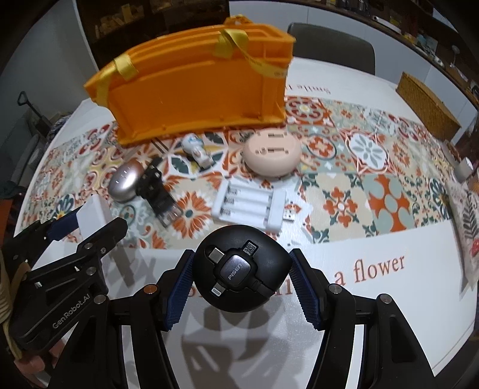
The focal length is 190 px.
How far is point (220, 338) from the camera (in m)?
0.149
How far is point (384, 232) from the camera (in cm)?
18.6
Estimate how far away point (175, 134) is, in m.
0.275
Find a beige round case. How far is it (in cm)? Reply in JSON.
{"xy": [271, 153], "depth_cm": 20.0}
